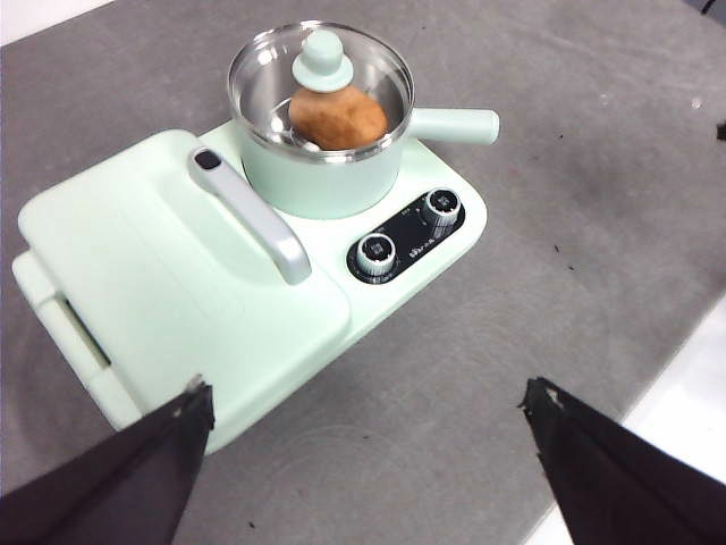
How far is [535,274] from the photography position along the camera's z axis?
0.538 meters

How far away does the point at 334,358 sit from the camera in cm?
43.7

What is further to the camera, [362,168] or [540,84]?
[540,84]

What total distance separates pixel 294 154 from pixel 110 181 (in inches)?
6.54

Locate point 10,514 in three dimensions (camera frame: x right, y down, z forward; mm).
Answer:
(-51, 34, 72)

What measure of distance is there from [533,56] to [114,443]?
740 millimetres

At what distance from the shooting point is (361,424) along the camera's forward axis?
449 millimetres

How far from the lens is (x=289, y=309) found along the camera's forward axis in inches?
15.71

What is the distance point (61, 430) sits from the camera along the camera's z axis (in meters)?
0.426

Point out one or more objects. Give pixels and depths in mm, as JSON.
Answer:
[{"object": "potato", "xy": [337, 117], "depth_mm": 431}]

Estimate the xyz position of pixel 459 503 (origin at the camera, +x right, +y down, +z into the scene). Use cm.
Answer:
(7.3, 19.0, 42.6)

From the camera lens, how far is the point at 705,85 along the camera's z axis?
70.5cm

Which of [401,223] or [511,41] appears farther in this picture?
[511,41]

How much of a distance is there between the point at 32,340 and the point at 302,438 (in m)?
0.256

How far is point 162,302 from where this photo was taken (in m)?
0.392

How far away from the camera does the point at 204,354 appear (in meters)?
0.377

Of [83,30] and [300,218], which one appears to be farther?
[83,30]

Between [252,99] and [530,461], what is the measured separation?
1.301 ft
